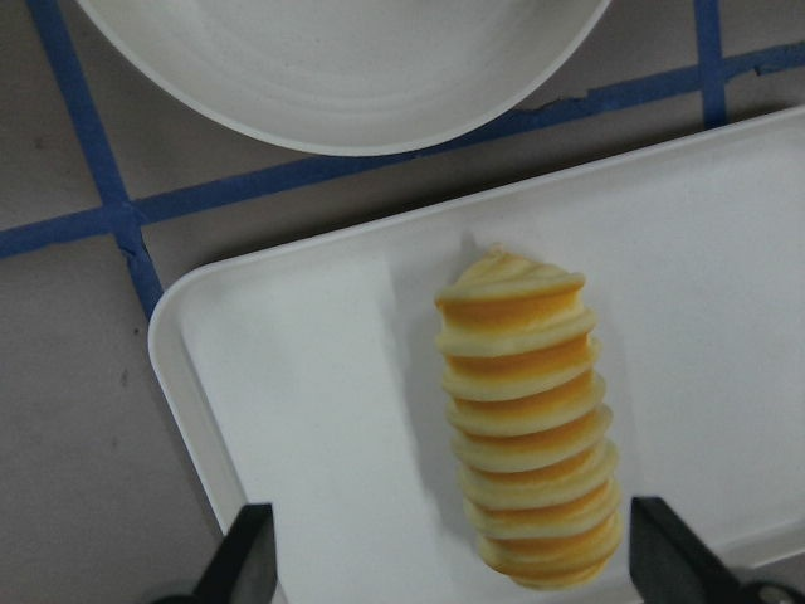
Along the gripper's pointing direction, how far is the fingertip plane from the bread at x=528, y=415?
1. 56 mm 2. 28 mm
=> 1
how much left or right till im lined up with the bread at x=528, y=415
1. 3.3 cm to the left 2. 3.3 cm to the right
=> 2
